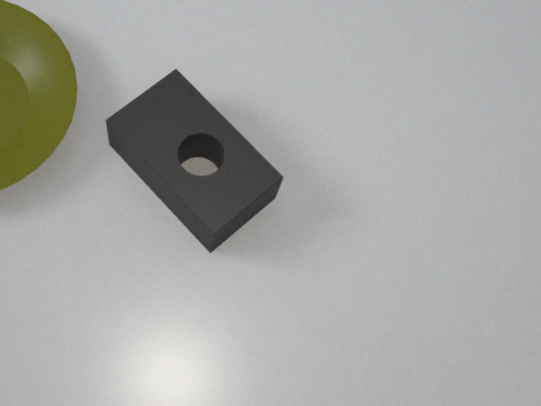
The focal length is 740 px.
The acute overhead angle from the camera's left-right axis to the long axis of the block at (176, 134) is 46 deg.
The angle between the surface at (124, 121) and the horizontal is 0 deg.
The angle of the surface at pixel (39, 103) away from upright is 61 deg.
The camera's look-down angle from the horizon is 67 deg.
